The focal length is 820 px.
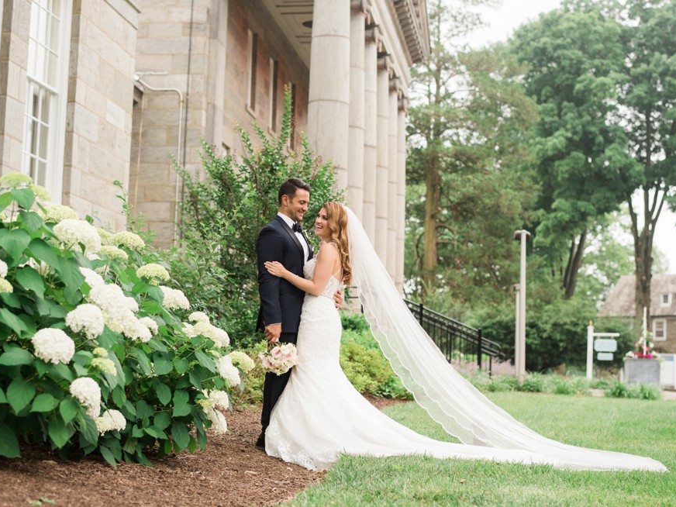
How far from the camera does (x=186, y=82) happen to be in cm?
1920

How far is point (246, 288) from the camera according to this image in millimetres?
13082

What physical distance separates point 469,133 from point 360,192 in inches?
809

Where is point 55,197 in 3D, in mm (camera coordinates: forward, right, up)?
(11421, -3940, 784)

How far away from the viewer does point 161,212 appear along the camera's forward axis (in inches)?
725

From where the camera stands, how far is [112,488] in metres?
5.13

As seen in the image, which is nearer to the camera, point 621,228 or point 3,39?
point 3,39

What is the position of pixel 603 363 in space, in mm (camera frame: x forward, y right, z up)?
(39029, 12717, -5253)

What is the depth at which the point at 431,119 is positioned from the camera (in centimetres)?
4009

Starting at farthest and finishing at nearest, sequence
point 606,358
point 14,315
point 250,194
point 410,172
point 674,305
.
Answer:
point 674,305
point 410,172
point 606,358
point 250,194
point 14,315

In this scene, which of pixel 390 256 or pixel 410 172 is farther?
pixel 410 172

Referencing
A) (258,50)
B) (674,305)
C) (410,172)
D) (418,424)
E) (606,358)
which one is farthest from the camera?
(674,305)

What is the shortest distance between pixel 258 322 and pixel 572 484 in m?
3.31

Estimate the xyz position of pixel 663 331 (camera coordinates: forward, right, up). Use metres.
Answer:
(58.98, 23.61, -5.64)

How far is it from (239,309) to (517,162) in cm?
3104

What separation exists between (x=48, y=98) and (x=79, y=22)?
4.13ft

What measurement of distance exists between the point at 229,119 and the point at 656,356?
51.3 ft

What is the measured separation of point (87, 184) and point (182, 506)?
7.87 metres

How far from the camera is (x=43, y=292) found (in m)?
4.77

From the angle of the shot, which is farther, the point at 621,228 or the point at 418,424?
the point at 621,228

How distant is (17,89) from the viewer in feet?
34.0

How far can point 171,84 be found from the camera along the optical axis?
1920 centimetres

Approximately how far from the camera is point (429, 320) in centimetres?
2640
